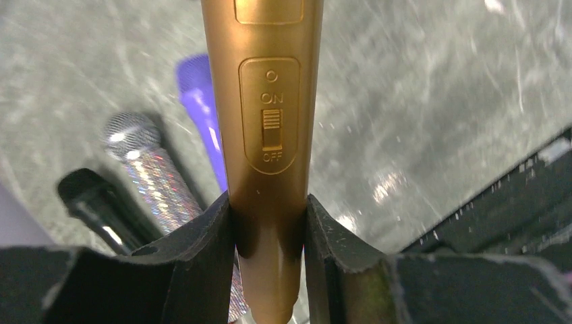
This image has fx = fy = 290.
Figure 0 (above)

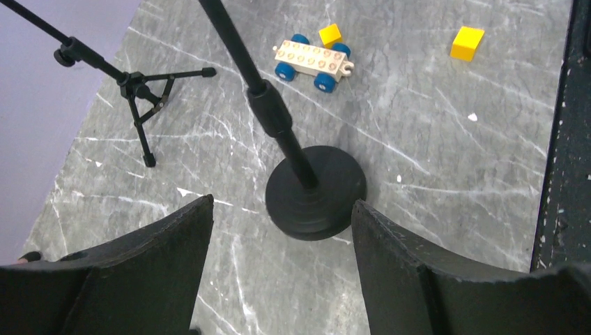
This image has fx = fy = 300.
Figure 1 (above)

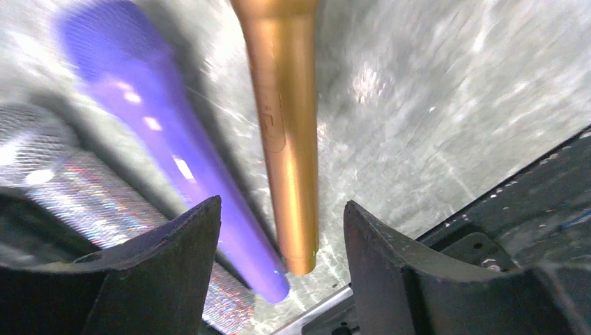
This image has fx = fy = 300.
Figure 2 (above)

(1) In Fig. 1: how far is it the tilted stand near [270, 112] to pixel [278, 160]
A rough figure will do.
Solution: 181 millimeters
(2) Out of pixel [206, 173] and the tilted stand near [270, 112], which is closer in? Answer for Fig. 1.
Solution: the tilted stand near [270, 112]
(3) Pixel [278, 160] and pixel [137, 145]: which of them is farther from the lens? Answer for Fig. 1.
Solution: pixel [137, 145]
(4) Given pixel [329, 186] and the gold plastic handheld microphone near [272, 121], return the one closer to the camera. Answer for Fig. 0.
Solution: the gold plastic handheld microphone near [272, 121]
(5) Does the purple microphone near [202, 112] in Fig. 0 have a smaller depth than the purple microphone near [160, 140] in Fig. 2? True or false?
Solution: false
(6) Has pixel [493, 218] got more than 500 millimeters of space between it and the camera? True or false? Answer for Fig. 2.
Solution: false
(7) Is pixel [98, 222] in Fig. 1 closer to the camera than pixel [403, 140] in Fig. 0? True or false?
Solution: false
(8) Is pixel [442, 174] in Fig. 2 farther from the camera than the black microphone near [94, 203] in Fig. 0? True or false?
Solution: false
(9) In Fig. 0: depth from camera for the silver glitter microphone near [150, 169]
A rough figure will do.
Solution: 278 millimeters
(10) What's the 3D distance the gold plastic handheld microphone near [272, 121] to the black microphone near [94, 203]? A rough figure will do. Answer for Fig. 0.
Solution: 284 millimeters
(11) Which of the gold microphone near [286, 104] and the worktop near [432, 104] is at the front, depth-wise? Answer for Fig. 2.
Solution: the gold microphone
